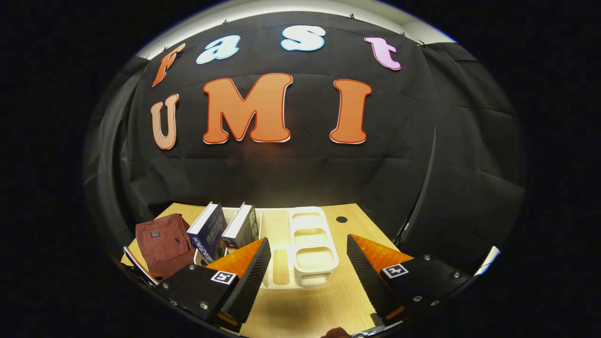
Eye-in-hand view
I need to know which is nearer the camera, the spot at pixel (299,144) or the blue book at (209,230).
=> The blue book at (209,230).
How far off is the bookshelf at (310,251) from whoever took this picture? (Unit: inches)
=> 12.4 inches.
From where this photo was taken, how far away is the spot at pixel (220,252)? (Unit: inches)
=> 12.7 inches.
Find the depth of the spot at pixel (221,275). (Unit: inches)
=> 2.4 inches.
Distance of the spot at pixel (342,83) from the lens? (Unit: inches)
=> 20.0 inches.
Guess how far the spot at pixel (304,66) is from the lens. (Unit: inches)
=> 18.4 inches.
